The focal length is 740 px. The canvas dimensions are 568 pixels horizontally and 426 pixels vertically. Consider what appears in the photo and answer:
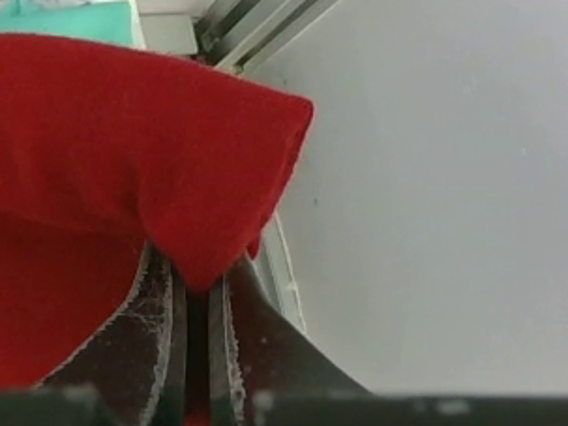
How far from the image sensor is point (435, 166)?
0.29 m

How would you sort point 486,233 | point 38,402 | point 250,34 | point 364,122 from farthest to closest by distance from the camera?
point 250,34 → point 364,122 → point 486,233 → point 38,402

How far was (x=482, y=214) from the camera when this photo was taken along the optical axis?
0.899ft

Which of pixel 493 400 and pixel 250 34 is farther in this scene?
pixel 250 34

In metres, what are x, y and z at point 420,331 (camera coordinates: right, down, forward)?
(0.055, 0.048, 0.310)

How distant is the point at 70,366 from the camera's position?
8.6 centimetres

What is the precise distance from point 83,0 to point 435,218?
0.18 metres

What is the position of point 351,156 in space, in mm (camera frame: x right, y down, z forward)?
(29, -25, 329)

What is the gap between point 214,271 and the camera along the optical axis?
0.12 meters

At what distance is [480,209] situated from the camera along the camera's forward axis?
0.27m

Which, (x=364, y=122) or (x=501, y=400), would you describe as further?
(x=364, y=122)

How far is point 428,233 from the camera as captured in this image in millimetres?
298

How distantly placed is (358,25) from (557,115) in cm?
10.0

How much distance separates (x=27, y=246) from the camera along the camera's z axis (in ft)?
0.53

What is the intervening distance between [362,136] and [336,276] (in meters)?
0.07

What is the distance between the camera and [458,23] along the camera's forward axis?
26.7cm

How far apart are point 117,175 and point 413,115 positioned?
0.18m

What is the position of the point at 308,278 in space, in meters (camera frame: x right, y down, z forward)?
(0.011, 0.032, 0.368)

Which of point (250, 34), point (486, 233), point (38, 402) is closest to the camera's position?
point (38, 402)

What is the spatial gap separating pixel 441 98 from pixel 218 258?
0.18 m

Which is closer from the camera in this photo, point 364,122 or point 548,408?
point 548,408

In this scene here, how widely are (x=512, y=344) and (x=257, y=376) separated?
209 millimetres

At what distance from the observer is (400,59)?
0.29 metres
